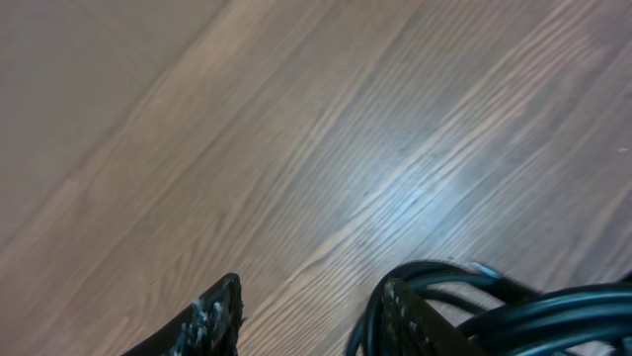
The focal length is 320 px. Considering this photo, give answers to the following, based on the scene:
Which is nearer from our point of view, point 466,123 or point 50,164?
point 466,123

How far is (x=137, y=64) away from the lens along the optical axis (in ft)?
1.55

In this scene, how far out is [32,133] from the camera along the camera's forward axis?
0.44 m

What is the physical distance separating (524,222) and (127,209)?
49.3 cm

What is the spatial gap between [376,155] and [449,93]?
0.11 meters

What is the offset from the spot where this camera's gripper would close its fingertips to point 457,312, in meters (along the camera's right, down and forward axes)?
(0.134, 0.093, 0.206)

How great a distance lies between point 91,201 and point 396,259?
45.4 centimetres

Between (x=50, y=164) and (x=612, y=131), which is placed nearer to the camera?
(x=612, y=131)

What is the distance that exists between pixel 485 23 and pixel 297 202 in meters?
0.30

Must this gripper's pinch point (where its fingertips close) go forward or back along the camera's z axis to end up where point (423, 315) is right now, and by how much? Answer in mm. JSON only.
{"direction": "back", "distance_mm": 26}

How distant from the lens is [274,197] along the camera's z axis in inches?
15.35

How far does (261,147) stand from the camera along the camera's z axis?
41.3cm

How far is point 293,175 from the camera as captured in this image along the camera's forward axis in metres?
0.39

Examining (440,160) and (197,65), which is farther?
(197,65)

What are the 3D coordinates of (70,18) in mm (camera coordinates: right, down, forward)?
(-297, -193, 383)

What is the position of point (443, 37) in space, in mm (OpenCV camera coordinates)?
(149, -166, 374)

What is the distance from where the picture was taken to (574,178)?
0.30 metres

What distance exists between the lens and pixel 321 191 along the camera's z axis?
1.224 feet

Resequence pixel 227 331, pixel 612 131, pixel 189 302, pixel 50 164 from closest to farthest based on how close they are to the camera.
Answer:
pixel 227 331, pixel 612 131, pixel 189 302, pixel 50 164

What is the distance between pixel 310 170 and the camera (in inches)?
15.10

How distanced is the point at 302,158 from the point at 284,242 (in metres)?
0.10

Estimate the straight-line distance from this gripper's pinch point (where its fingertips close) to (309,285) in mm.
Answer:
268

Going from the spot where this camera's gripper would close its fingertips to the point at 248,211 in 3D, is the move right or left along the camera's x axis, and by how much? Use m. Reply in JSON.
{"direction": "left", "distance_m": 0.083}

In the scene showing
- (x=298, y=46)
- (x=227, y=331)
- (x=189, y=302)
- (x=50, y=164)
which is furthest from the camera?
(x=50, y=164)

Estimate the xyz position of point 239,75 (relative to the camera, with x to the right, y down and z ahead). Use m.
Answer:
(-0.110, -0.145, 0.453)

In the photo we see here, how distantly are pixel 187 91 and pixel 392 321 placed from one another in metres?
0.48

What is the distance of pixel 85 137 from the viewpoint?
0.49m
